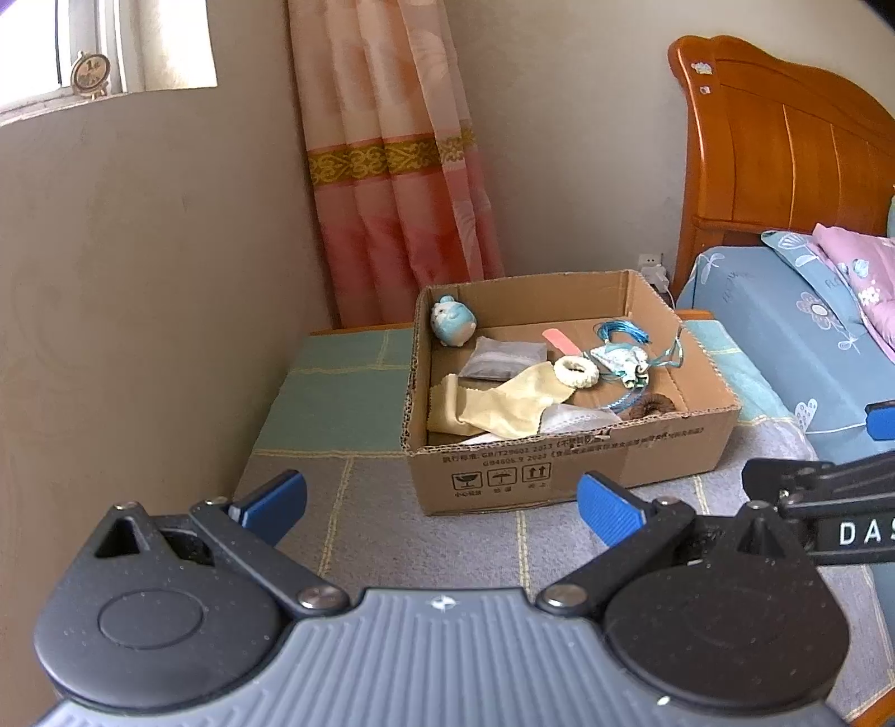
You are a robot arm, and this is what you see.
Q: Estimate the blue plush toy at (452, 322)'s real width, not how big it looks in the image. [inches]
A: 2.2 in
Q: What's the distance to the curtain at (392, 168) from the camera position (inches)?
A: 25.6 in
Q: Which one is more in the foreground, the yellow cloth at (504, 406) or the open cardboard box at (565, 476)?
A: the open cardboard box
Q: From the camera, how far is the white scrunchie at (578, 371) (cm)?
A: 39.3 cm
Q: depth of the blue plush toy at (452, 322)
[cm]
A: 43.8 cm
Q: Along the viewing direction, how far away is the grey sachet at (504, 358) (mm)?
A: 402 mm
